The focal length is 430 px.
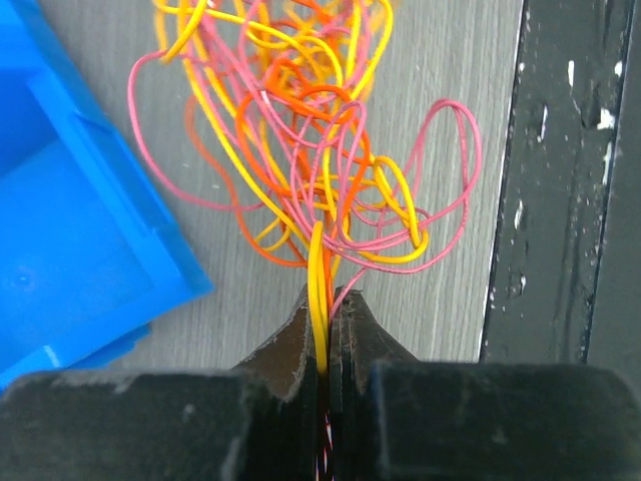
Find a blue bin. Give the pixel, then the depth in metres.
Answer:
[27,242], 0.288 metres

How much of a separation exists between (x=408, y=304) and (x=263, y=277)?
0.091 meters

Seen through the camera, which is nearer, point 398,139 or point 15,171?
point 398,139

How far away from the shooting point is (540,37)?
0.822 ft

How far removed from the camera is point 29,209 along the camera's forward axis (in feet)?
0.943

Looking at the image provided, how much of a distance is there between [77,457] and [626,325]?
294mm

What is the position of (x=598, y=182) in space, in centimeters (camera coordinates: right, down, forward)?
(16.6, -3.4, 24.8)

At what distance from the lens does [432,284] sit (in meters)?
0.262

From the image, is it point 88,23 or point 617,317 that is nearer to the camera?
point 617,317

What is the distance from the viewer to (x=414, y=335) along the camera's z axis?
26.4 centimetres

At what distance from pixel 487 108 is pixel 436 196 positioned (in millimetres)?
61

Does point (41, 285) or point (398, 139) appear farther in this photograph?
point (41, 285)

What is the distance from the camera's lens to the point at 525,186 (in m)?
0.254

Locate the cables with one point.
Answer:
[302, 140]

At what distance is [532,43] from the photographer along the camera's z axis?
25.1 centimetres

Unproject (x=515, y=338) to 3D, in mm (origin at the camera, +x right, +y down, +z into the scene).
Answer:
(118, 59, 256)

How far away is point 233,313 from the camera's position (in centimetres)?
27.7

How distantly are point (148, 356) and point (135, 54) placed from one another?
19.3 cm

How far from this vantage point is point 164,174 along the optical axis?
28.0 centimetres
